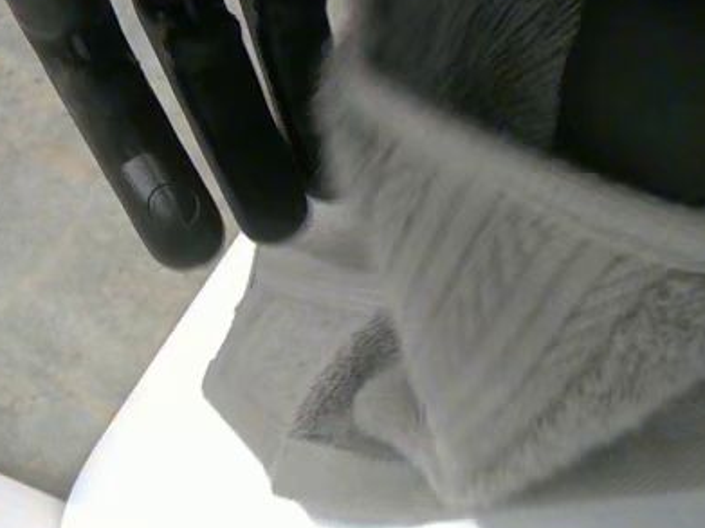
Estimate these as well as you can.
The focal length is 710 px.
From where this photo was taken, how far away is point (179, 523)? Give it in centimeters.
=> 35.1 cm
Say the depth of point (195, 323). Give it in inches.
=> 22.9 in
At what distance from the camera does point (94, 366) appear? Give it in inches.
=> 24.7 in
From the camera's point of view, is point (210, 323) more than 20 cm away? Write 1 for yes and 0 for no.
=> 1
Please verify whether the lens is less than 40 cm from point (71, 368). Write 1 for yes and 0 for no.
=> 0
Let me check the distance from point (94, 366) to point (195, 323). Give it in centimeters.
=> 11.6 cm
